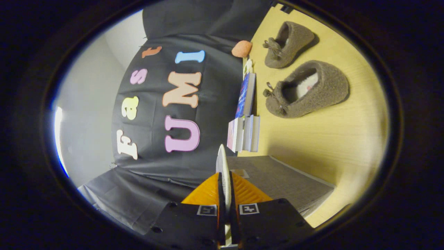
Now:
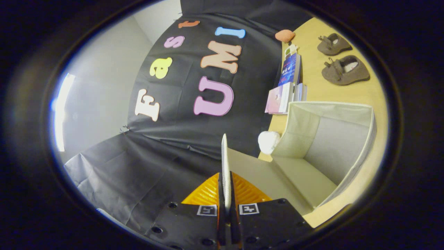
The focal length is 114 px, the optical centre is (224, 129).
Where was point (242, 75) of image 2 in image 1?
[204, 107]
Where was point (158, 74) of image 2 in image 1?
[129, 115]
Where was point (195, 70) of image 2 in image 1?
[159, 108]
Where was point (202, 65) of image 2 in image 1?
[164, 103]
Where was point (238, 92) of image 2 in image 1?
[203, 126]
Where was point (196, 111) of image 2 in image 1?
[168, 150]
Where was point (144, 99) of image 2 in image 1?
[122, 139]
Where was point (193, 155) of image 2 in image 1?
[173, 188]
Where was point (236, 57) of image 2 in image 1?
[196, 88]
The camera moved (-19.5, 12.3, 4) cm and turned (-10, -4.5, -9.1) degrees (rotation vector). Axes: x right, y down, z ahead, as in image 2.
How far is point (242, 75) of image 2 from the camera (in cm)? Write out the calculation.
Same point in image 1: (204, 107)
Lens distortion: too large to triangulate
Estimated depth ≈ 79.2 cm
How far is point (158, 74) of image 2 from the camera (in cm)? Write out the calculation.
Same point in image 1: (129, 115)
Lens distortion: too large to triangulate
Estimated depth ≈ 76.1 cm
